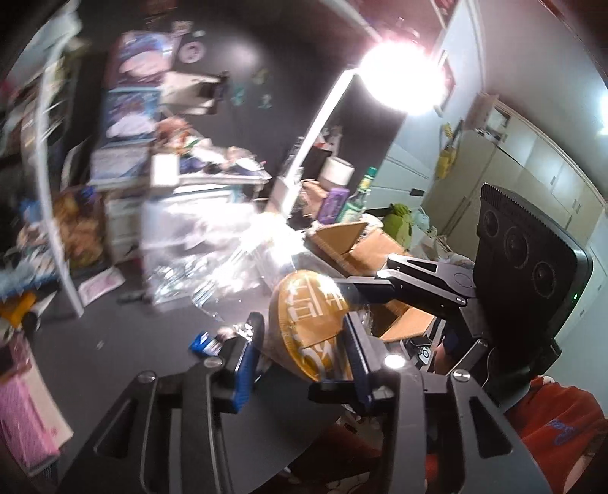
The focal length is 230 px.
What is the distance between the camera and the surface at (x=449, y=310)? Use cm.
13.6 centimetres
Need depth of the surface at (x=272, y=440) from the camera. Use cm.
22.3 centimetres
Estimate the real-world distance between the surface at (x=272, y=440) and the surface at (x=280, y=200). Use cm.
50.0 centimetres
